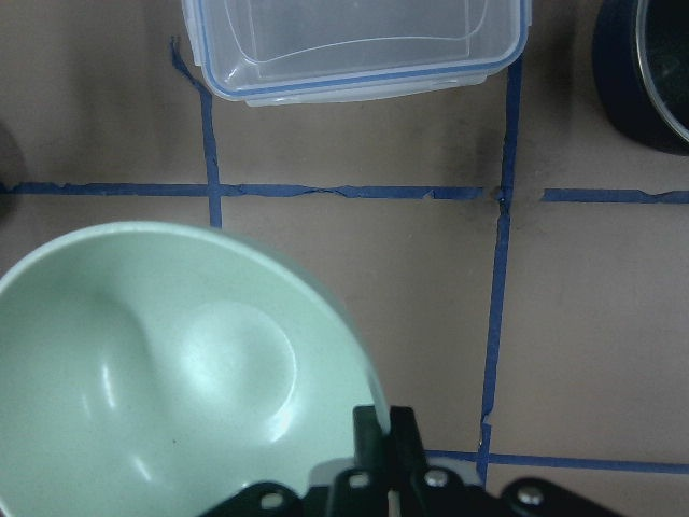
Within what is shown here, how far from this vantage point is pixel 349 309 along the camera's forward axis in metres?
0.425

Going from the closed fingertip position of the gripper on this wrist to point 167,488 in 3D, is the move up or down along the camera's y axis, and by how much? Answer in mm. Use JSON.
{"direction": "down", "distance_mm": 34}

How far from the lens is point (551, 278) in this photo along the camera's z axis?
40.2cm

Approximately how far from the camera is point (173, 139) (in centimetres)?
40.7

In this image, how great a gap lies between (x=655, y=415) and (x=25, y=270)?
466mm

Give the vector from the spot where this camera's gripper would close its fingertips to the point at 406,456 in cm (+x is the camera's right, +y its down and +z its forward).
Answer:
(0.3, -0.8, -3.3)

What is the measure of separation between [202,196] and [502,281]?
0.838 feet

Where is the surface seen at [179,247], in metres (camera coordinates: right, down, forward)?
(-0.060, -0.004, 0.179)

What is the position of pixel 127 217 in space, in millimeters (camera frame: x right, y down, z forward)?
(-188, -36, 429)

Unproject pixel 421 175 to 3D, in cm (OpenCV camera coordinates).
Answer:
(5.9, -6.5, 39.3)

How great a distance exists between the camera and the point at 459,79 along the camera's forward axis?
0.303m

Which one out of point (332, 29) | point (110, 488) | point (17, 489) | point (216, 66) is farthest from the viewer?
point (332, 29)

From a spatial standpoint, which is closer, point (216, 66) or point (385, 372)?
point (216, 66)

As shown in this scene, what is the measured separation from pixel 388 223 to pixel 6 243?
339 mm

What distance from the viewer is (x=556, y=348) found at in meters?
0.416

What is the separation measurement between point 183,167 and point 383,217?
16.9 centimetres

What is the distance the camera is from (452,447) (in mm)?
449

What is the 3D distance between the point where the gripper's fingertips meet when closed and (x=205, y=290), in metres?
0.091

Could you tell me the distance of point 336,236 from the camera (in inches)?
16.19

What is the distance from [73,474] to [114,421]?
0.078 ft

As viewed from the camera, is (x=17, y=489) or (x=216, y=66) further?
(x=216, y=66)

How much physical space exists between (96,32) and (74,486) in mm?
350

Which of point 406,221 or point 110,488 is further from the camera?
point 406,221

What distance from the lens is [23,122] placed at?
1.363ft

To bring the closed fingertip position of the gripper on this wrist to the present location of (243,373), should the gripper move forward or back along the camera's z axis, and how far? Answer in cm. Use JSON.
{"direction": "forward", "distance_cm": 5.5}

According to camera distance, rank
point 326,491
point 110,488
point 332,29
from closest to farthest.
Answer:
point 326,491
point 110,488
point 332,29

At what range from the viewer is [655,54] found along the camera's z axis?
0.355 metres
